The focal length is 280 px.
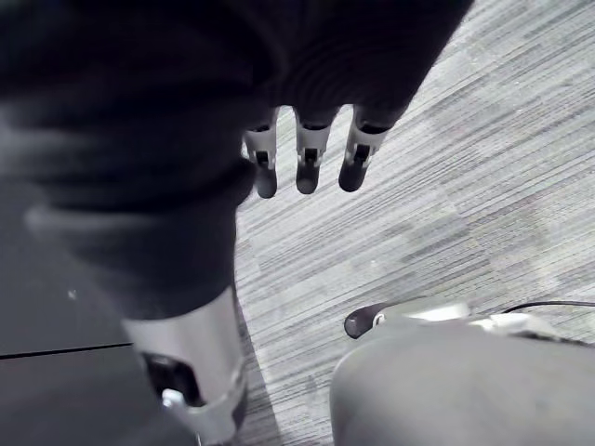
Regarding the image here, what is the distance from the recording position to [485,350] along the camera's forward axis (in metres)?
0.144

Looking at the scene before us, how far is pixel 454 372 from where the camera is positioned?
134 mm

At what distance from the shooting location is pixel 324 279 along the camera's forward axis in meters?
0.632

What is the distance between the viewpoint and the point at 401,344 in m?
0.164

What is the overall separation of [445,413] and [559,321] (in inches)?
20.73

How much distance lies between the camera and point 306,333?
0.626 meters

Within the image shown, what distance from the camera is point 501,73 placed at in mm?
577

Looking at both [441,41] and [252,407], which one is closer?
[441,41]

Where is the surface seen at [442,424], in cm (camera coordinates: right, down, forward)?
(6.1, 7.9, 11.4)

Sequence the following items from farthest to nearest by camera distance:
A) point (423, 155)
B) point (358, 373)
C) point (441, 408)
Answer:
point (423, 155)
point (358, 373)
point (441, 408)

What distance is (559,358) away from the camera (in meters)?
0.130

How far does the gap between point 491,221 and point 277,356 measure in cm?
52.9

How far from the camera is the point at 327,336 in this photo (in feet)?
1.994

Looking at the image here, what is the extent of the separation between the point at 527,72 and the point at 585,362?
669 mm

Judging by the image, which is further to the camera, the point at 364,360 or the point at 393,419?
the point at 364,360

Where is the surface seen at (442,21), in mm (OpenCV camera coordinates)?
(32, -46, 61)

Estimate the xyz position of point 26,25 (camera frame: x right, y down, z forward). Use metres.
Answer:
(-0.027, -0.021, 0.027)

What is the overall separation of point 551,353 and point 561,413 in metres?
0.040

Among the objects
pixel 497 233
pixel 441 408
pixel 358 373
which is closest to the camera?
pixel 441 408

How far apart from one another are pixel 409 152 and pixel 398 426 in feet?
1.957

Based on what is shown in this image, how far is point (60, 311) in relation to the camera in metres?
0.351

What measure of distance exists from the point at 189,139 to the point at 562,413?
0.520ft

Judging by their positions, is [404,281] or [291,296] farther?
[291,296]
